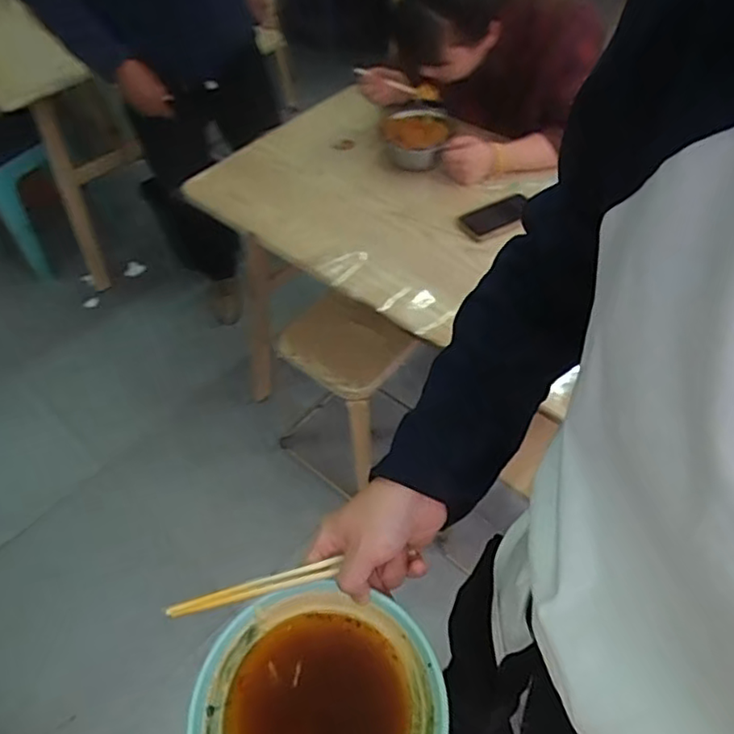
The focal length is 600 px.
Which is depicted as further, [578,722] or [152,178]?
[152,178]

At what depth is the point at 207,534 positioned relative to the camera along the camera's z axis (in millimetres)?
1550

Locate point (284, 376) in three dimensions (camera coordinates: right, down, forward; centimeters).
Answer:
(-25.6, 2.9, 186.0)

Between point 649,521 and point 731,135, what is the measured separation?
0.573ft

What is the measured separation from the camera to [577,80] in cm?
123.8

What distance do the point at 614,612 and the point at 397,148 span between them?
1.080m

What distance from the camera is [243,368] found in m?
1.923

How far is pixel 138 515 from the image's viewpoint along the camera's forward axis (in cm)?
158.0

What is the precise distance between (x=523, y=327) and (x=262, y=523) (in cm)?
125.9

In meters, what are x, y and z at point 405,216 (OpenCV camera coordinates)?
(0.074, -0.290, 1.159)

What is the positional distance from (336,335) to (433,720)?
96.4 centimetres

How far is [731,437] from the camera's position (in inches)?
9.20

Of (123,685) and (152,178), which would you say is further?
(152,178)

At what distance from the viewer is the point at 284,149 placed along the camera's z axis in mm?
1318

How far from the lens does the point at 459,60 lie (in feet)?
3.668

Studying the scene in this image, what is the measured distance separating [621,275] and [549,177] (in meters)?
1.017

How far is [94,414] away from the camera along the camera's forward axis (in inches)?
70.93

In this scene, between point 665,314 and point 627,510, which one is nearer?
point 665,314

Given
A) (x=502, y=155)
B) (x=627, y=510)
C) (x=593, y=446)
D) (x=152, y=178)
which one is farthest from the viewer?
(x=152, y=178)

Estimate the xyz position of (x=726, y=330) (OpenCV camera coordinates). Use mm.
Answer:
(140, -14, 233)

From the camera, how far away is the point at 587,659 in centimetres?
33.5

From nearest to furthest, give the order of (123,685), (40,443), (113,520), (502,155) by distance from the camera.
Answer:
(502,155)
(123,685)
(113,520)
(40,443)

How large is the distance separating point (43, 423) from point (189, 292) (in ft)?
1.951
